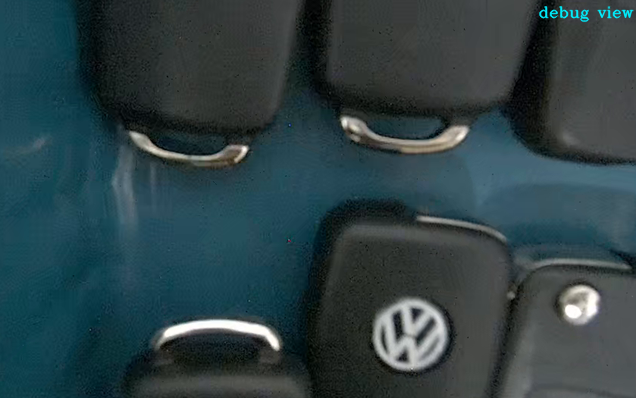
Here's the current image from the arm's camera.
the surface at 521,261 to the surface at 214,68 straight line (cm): 6.4
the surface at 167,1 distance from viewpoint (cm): 7.6
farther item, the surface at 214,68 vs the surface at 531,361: surface at 531,361
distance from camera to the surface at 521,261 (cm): 10.2
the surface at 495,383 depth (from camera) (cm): 10.0
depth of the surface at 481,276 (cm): 9.3
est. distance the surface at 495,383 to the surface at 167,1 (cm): 8.4
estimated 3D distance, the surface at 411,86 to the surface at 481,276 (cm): 3.2
